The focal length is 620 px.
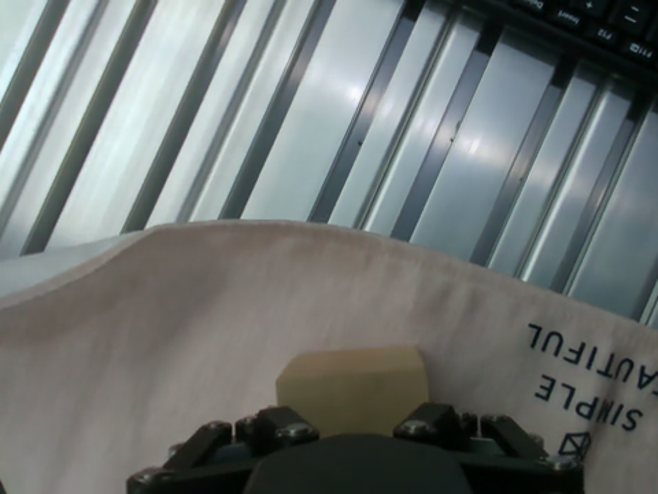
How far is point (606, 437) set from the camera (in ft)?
0.934

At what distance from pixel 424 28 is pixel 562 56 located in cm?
6.9

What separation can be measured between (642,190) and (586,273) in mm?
48

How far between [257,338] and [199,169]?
3.40 inches

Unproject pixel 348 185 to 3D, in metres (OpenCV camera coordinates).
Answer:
(0.010, -0.030, 0.300)

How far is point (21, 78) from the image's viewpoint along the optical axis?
31.2cm

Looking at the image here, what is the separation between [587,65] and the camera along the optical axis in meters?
0.286

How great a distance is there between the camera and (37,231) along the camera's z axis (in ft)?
1.017

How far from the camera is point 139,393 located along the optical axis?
0.990ft

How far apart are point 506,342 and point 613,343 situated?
0.157 ft

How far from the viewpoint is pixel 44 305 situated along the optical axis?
11.96 inches

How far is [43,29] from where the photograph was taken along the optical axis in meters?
0.312

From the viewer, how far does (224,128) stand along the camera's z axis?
1.001 ft

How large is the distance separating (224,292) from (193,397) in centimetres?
5.1

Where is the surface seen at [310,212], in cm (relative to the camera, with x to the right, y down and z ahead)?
(-0.9, -1.7, 30.1)

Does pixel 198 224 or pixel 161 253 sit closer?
pixel 198 224

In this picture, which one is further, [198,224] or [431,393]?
[431,393]

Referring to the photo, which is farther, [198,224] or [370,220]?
[370,220]

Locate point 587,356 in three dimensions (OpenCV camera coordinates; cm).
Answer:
(11.9, 5.0, 28.0)

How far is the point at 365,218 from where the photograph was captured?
0.299 metres

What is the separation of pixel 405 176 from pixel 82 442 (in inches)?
7.83
